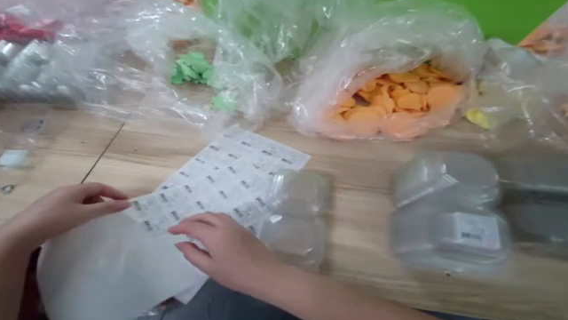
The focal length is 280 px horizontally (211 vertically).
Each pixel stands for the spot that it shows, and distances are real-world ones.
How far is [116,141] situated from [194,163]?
0.156m

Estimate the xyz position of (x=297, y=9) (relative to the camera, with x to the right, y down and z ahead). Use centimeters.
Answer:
(1.9, -30.2, 40.5)

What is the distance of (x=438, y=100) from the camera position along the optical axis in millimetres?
524

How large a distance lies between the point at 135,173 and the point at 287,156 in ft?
0.832

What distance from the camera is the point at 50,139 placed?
1.472ft

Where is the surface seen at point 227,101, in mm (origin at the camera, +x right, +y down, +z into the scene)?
(-102, -138, 475)

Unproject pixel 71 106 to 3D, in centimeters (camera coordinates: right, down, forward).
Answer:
(-38.7, -12.8, 46.2)

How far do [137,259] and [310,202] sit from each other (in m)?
0.243

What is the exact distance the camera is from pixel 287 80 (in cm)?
55.7

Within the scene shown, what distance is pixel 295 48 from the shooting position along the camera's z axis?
47.3cm

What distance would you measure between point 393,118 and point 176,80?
1.421ft

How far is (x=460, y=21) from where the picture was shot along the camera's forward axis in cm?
37.9

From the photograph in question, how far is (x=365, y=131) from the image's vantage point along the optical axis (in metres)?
0.514

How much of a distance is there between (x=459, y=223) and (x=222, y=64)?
1.477 ft

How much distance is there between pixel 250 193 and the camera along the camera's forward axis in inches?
17.05

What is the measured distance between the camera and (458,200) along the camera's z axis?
0.345m

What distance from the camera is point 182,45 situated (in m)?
0.568

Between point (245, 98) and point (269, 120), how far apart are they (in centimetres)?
7.2
